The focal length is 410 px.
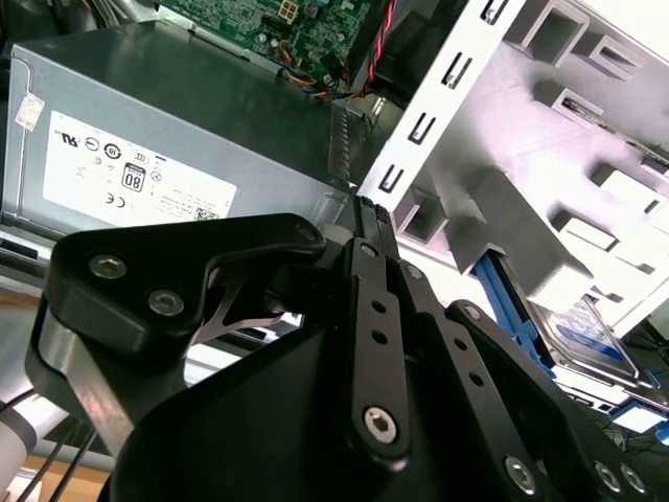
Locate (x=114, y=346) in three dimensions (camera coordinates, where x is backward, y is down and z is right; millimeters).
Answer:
(-71, 17, -38)

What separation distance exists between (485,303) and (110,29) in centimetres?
37.7

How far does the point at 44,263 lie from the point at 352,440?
19.0cm

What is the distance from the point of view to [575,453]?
0.261 feet

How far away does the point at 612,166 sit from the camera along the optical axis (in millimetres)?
323

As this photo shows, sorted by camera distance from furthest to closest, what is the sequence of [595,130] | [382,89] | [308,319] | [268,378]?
[595,130] > [382,89] > [308,319] > [268,378]

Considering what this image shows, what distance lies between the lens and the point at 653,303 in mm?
413

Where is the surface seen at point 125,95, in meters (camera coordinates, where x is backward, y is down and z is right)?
(-0.158, -0.059, -0.080)

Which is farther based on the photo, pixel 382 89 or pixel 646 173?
pixel 646 173

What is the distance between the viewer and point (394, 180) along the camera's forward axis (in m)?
0.159

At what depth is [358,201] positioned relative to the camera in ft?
0.544

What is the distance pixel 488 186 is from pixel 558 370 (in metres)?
0.150

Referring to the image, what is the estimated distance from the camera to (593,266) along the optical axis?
1.237ft

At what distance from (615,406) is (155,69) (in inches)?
12.91

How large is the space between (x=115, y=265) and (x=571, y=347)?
10.69 inches

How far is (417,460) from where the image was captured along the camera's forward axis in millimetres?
69

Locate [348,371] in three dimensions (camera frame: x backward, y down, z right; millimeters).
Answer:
(-71, 21, 3)

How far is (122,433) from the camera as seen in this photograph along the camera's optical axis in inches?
2.56

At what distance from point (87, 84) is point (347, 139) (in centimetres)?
13.3

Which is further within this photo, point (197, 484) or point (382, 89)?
point (382, 89)

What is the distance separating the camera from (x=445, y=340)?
0.303 feet

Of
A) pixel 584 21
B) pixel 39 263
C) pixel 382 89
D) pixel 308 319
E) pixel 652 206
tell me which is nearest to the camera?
pixel 308 319
